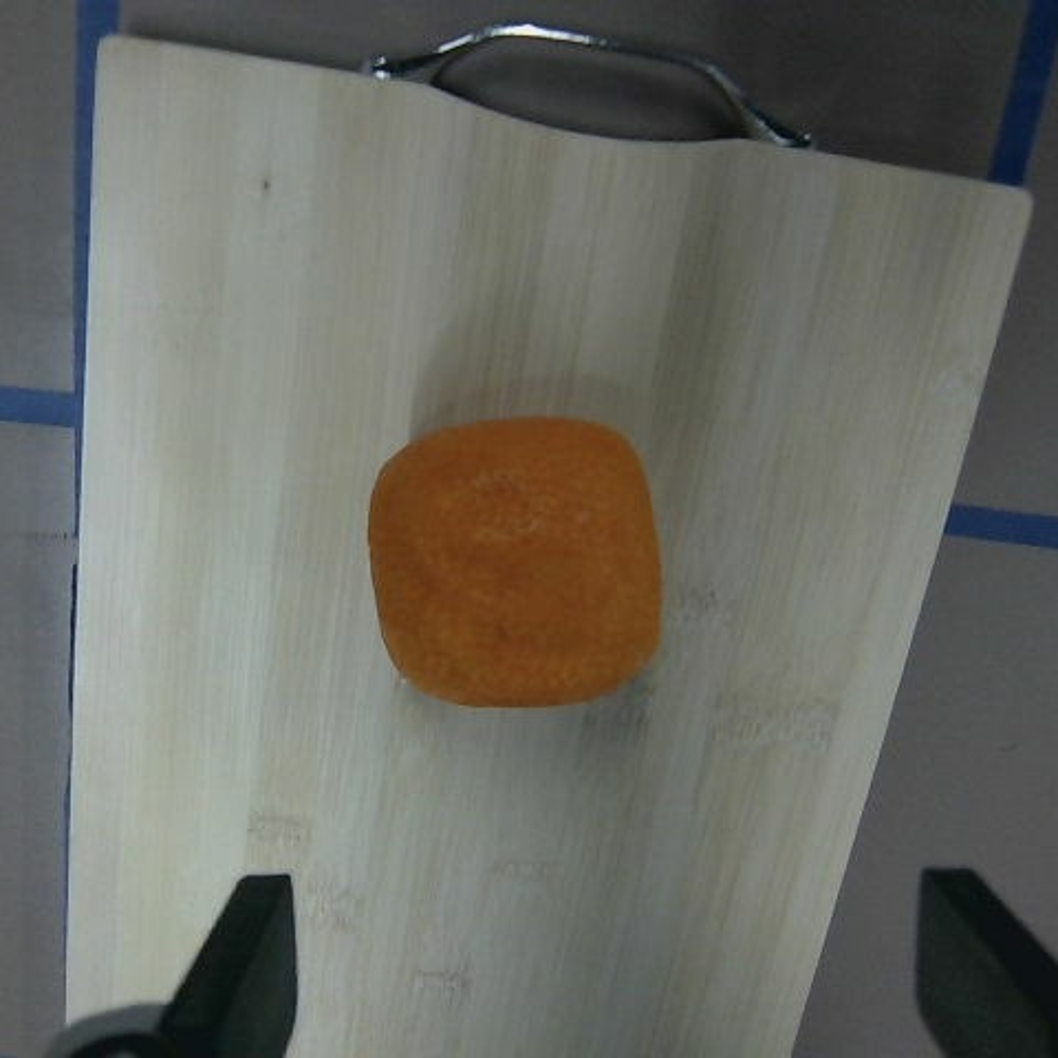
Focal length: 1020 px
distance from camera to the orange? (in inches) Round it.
8 in

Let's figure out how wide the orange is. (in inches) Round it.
2 in

